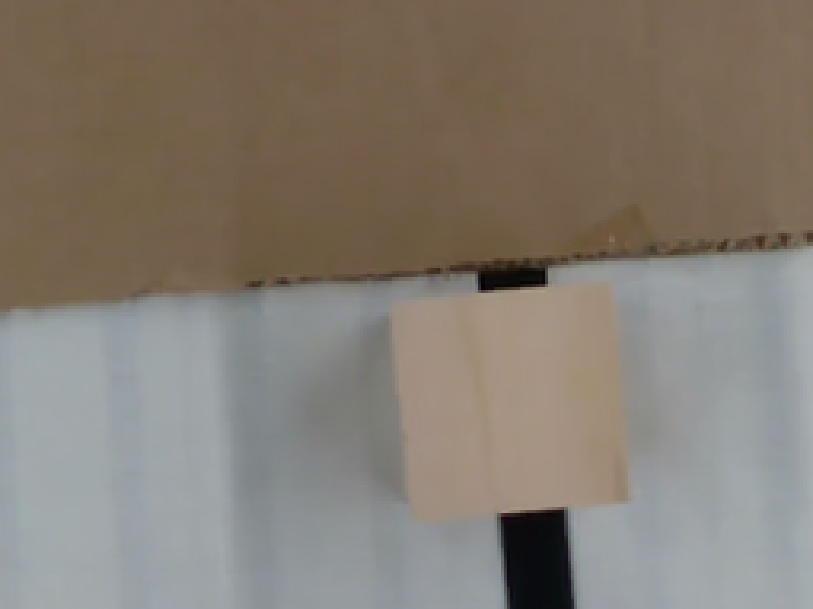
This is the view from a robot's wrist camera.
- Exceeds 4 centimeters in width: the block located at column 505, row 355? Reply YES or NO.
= YES
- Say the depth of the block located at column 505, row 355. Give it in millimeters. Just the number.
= 389
